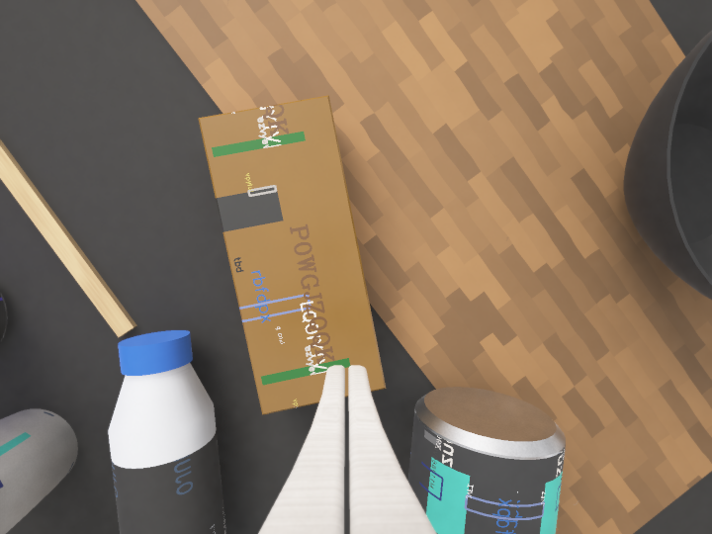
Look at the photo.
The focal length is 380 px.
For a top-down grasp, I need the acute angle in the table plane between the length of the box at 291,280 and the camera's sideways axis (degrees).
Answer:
79 degrees
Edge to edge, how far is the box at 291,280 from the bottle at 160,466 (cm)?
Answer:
3 cm
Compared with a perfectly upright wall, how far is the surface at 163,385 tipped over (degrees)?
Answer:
54 degrees
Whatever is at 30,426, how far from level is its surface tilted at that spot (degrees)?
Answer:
87 degrees
